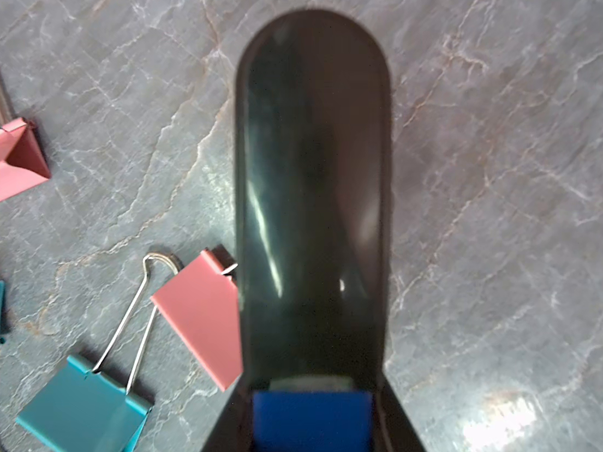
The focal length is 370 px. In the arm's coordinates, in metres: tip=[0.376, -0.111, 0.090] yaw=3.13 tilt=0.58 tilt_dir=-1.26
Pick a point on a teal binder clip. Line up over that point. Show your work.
Teal binder clip: pixel (95, 440)
Where the gripper would land: (310, 394)
Gap right in the picture ≈ -0.116 m
Gap up in the picture ≈ -0.056 m
Picture right, in the arm's axes = (cos(yaw), sin(yaw)) = (cos(3.13), sin(3.13)) = (-1.000, 0.012)
Picture up, in the arm's axes = (-sin(yaw), cos(yaw)) = (-0.012, -1.000)
Move = gap right × picture right + gap up × picture up = -0.116 × (-1.000, 0.012) + (-0.056) × (-0.012, -1.000) = (0.117, 0.055) m
Goal = tip + move = (0.376, -0.111) + (0.117, 0.055) = (0.493, -0.056) m
Length of the move = √(0.117² + 0.055²) = 0.129 m
Lined up to begin with (within 0.02 m)? 0.129 ≥ 0.02, so no
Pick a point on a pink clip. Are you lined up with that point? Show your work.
Pink clip: pixel (197, 301)
Where the gripper would land: (310, 394)
Gap right in the picture ≈ -0.066 m
Gap up in the picture ≈ 0.006 m
Picture right, in the arm's axes = (cos(yaw), sin(yaw)) = (cos(3.13), sin(3.13)) = (-1.000, 0.012)
Picture up, in the arm's axes = (-sin(yaw), cos(yaw)) = (-0.012, -1.000)
Move = gap right × picture right + gap up × picture up = -0.066 × (-1.000, 0.012) + 0.006 × (-0.012, -1.000) = (0.066, -0.007) m
Goal = tip + move = (0.376, -0.111) + (0.066, -0.007) = (0.442, -0.118) m
Length of the move = √(0.066² + (-0.007)²) = 0.066 m
Lined up (within 0.02 m)? 0.066 ≥ 0.02, so no
